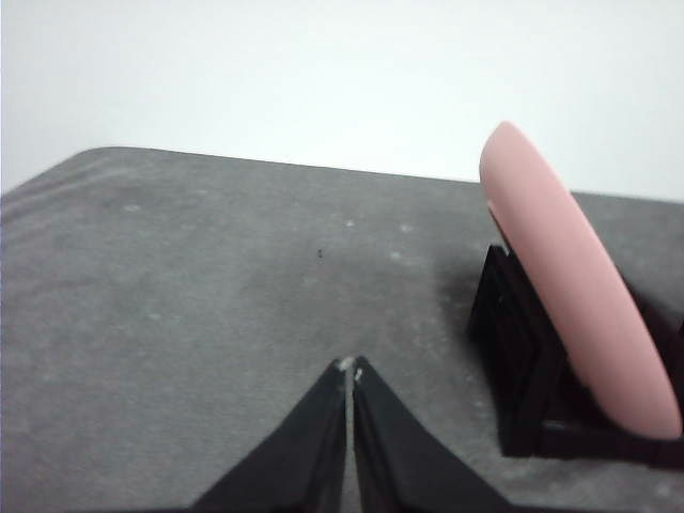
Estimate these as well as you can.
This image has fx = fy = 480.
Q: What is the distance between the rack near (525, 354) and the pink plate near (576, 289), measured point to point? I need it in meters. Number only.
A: 0.072
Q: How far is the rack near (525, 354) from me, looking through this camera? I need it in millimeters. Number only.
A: 274
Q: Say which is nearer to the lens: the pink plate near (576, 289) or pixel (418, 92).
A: pink plate near (576, 289)
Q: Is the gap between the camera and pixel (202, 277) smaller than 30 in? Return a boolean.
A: true
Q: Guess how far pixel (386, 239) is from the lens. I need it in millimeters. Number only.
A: 528
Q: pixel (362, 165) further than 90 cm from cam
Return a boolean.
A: false
